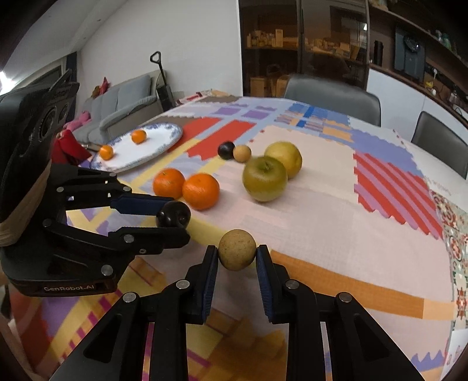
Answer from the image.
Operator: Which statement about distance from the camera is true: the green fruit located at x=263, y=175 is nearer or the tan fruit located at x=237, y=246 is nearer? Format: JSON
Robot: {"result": "the tan fruit is nearer"}
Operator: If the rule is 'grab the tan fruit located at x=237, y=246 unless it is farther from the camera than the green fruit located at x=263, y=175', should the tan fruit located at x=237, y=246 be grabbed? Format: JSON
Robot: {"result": "yes"}
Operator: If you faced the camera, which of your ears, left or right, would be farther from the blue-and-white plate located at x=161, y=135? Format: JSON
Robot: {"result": "left"}
